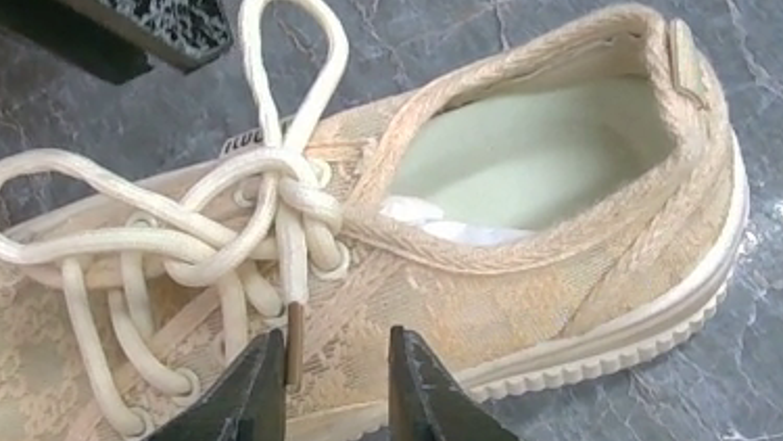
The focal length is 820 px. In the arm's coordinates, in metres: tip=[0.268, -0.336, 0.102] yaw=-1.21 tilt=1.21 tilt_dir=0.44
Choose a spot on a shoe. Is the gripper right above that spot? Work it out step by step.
Shoe: pixel (535, 210)
Spot straight below the gripper: (367, 376)
Offset right in the picture ~ 0.038 m
Offset up in the picture ~ 0.044 m
Picture right, in the arm's axes = (cos(yaw), sin(yaw)) = (cos(-1.21), sin(-1.21)) = (0.353, -0.936)
Picture up, in the arm's axes = (-sin(yaw), cos(yaw)) = (0.936, 0.353)
Move = offset right * picture right + offset up * picture up = 0.038 * (0.353, -0.936) + 0.044 * (0.936, 0.353) = (0.055, -0.020) m
Goal = tip + move = (0.268, -0.336) + (0.055, -0.020) = (0.323, -0.356) m
Distance to move = sqrt(0.055**2 + (-0.020)**2) = 0.059 m
Lined up (within 0.02 m)? 0.059 >= 0.02, so no
